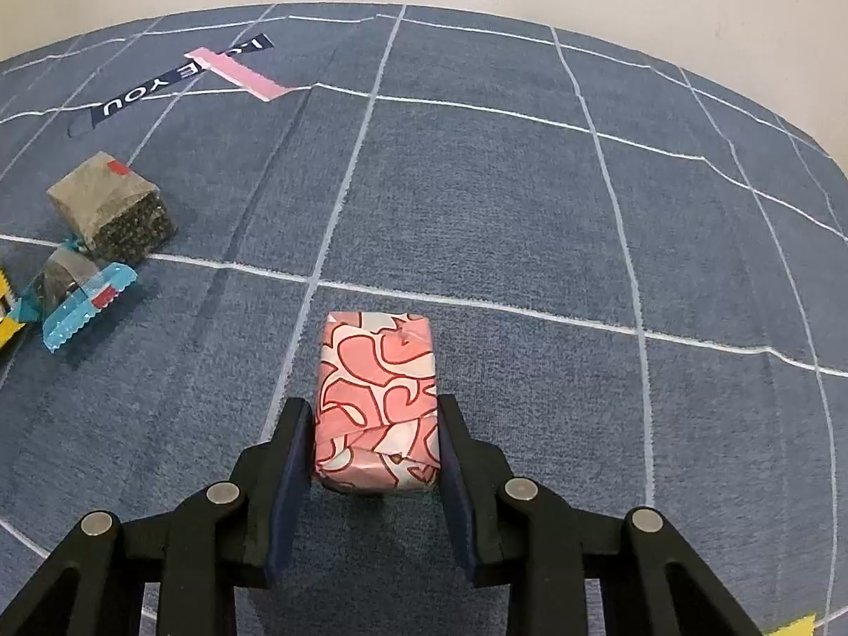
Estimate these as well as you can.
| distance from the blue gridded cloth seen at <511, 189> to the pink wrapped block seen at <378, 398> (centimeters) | 11.8 |
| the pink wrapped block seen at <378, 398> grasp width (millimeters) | 31 |
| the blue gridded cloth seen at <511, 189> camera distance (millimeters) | 178 |
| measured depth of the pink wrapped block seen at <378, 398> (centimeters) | 10.7 |
